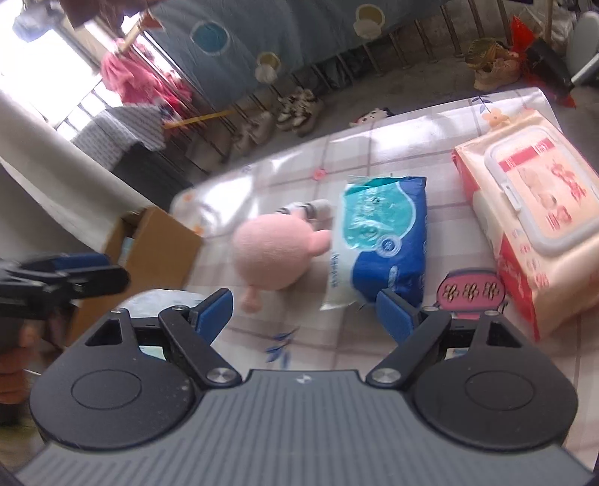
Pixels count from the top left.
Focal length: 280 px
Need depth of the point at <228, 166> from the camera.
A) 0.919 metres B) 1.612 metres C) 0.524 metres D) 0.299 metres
B) 1.612 metres
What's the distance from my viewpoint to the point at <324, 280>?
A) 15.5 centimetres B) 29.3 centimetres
B) 29.3 centimetres
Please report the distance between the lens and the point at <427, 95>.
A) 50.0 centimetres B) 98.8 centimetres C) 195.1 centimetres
B) 98.8 centimetres
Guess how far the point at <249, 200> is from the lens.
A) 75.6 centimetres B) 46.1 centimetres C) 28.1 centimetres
B) 46.1 centimetres
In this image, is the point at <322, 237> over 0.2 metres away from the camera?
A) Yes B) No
A) Yes
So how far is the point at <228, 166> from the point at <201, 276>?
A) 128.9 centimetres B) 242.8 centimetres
A) 128.9 centimetres
